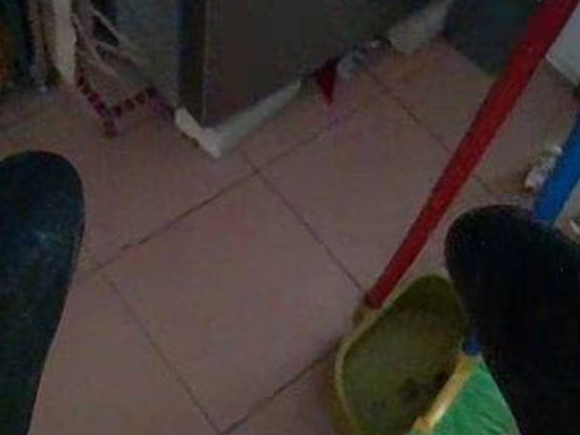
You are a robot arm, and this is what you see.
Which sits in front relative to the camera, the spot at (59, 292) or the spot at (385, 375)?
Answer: The spot at (59, 292).
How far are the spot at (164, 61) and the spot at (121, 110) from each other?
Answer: ~142 millimeters.
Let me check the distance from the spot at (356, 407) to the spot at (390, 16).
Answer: ~610 millimeters.
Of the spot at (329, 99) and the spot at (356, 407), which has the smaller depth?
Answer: The spot at (356, 407).
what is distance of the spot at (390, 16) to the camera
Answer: ~1052 millimeters.
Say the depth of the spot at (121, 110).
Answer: ~958 millimeters.
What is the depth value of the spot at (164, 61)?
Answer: ~856 millimeters.
